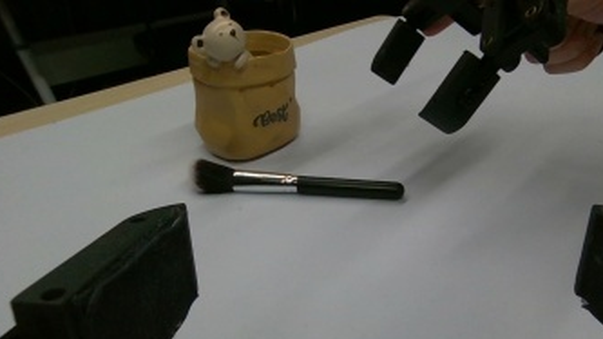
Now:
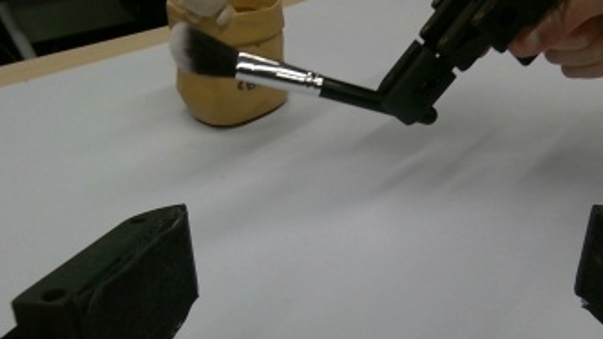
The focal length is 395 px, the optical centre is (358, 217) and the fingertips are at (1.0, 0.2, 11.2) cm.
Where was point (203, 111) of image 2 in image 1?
[220, 147]
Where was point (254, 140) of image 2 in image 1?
[267, 172]
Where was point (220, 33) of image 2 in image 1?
[237, 76]
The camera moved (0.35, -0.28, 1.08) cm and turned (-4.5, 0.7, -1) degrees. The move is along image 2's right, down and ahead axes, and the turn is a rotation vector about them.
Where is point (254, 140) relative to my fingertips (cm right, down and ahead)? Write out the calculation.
Same point in image 1: (267, 172)
Lens distortion: small
With the camera's turn undone = (267, 172) rotated by (4.5, -0.7, 1) degrees = (262, 138)
Shift in x = 262 − 254 = 8 px, too small to triangulate
Depth ≈ 28.4 cm
Right of the camera = (x − centre x) × depth / focal length = (254 − 358) × 28.4 / 395 = -7.5 cm
Down from the camera = (y − centre y) × depth / focal length = (140 − 217) × 28.4 / 395 = -5.5 cm
Offset = (right, down, depth) − fingertips = (-7.5, -5.5, 28.4) − (1.0, 0.2, 11.2) = (-8.5, -5.7, 17.2) cm
Is that point where the fingertips would close? no
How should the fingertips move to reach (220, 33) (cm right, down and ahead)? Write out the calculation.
Same point in image 1: (237, 76)
Lens distortion: small
With the camera's turn undone = (237, 76) rotated by (4.5, -0.7, 1) degrees = (231, 37)
Shift in x = 231 − 220 = 11 px
Pixels from centre = 231 − 358 = -127 px
Depth = (focal length × move right − pixels from centre × move ahead) / shift = (395 × 0.35 − (-127) × 1.08) / 11 = (138.25 − (-137.16)) / 11 = 275.41 / 11 = 25.0 cm
Right of the camera ≈ -8.9 cm
Down from the camera ≈ -11.8 cm
Offset = (right, down, depth) − fingertips = (-8.9, -11.8, 25.0) − (1.0, 0.2, 11.2) = (-9.9, -12.0, 13.8) cm
Is that point where the fingertips would close? no
